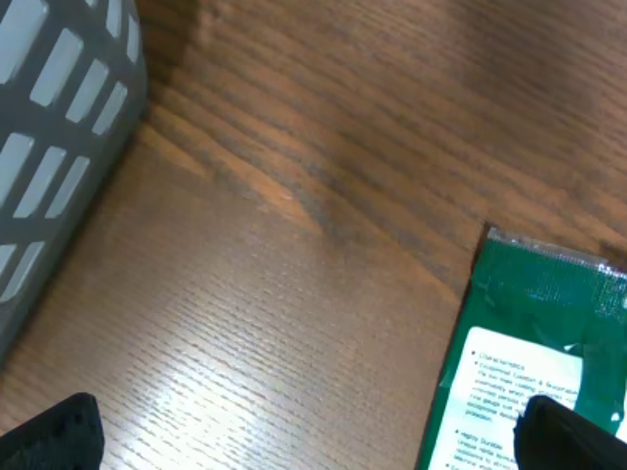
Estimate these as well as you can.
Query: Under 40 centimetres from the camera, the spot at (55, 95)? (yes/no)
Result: Yes
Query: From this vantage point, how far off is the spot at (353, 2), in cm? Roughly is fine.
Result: About 24 centimetres
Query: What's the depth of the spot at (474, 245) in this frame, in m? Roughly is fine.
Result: About 0.23 metres
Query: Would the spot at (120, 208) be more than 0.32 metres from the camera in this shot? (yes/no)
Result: No
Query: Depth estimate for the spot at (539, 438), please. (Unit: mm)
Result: About 87 millimetres
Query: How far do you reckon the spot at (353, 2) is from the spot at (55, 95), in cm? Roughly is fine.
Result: About 15 centimetres
